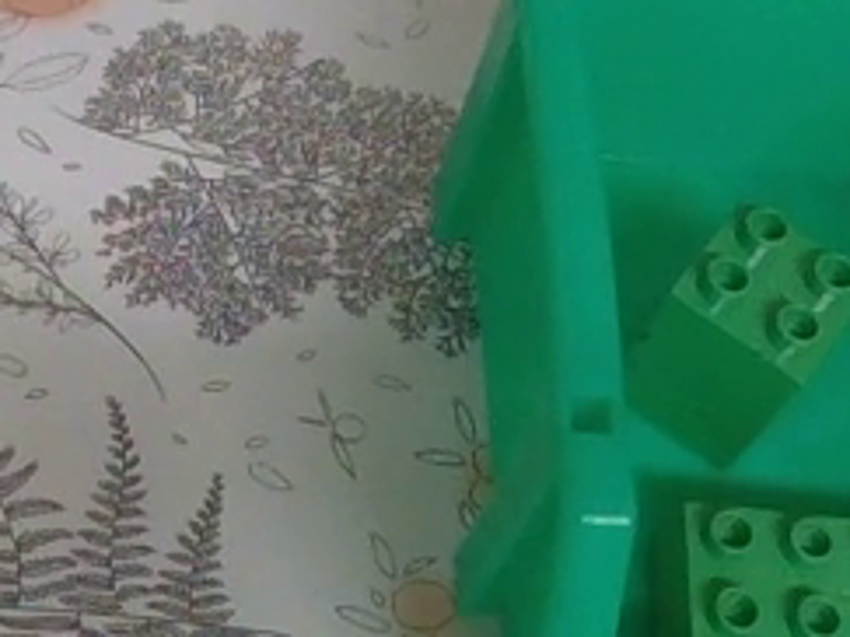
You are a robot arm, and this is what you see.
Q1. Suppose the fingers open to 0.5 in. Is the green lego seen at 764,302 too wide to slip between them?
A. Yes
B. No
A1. A. Yes

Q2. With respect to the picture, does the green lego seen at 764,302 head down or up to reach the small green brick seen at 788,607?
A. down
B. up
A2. A. down

